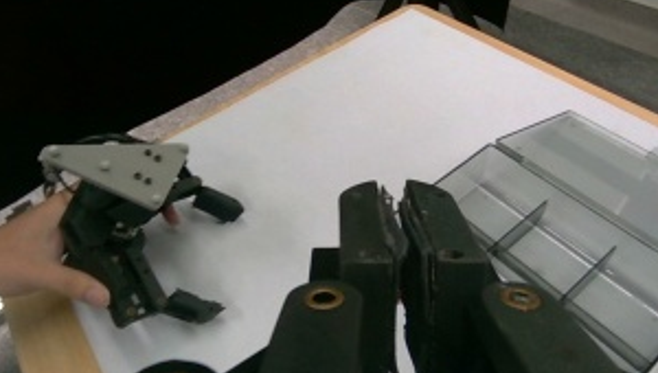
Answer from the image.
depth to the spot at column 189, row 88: 134 centimetres
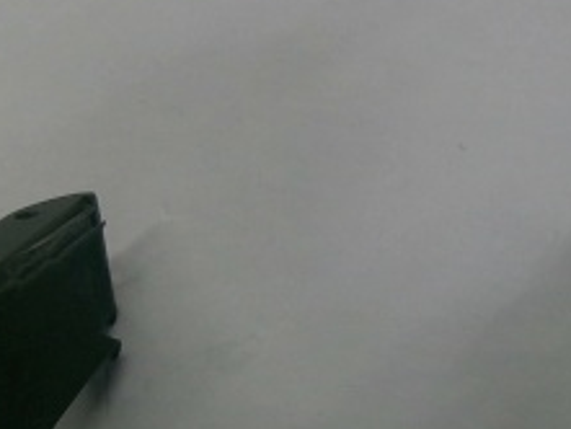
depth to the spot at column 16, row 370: 7 centimetres
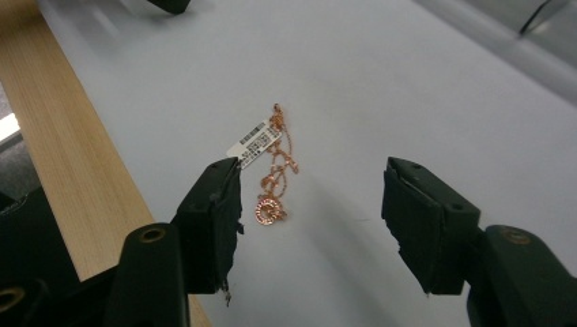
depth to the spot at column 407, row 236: 8 centimetres
